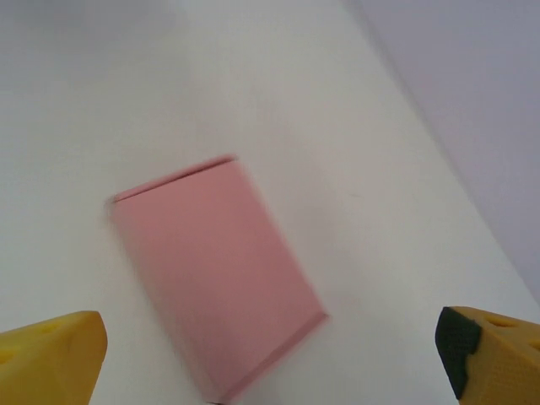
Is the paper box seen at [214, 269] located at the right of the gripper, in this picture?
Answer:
nope
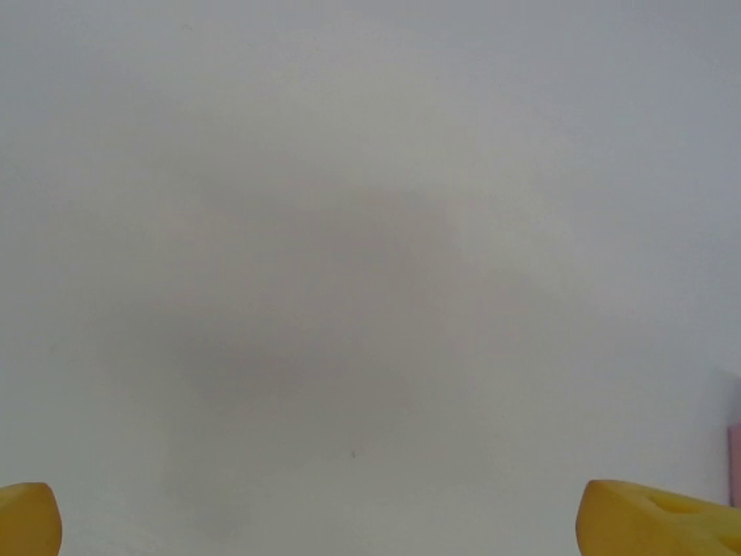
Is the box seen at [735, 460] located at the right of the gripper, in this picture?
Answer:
yep
